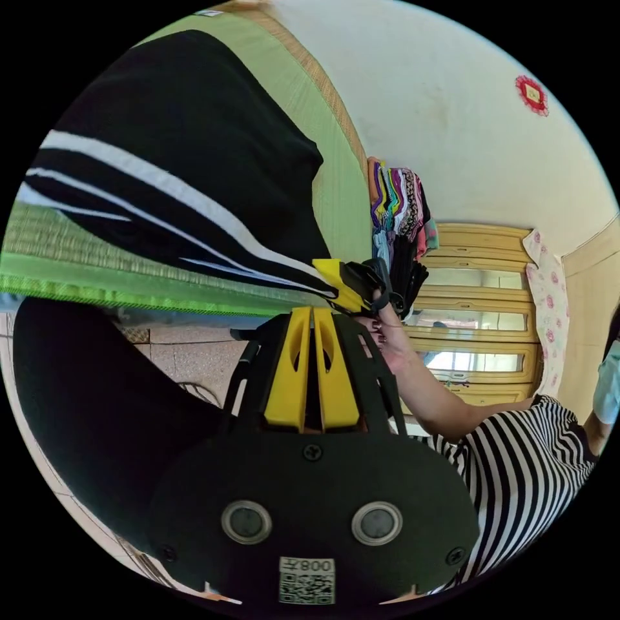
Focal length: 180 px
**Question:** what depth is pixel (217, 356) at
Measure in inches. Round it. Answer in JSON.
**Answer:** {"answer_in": 40}

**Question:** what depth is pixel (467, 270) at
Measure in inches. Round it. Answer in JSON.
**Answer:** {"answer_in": 62}

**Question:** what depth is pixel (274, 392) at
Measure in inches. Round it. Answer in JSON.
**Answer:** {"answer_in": 3}

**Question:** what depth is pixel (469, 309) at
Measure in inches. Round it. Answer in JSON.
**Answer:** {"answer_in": 61}

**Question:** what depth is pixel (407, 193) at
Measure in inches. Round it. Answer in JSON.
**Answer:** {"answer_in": 37}

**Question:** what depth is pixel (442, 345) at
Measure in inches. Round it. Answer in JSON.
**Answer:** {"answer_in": 67}

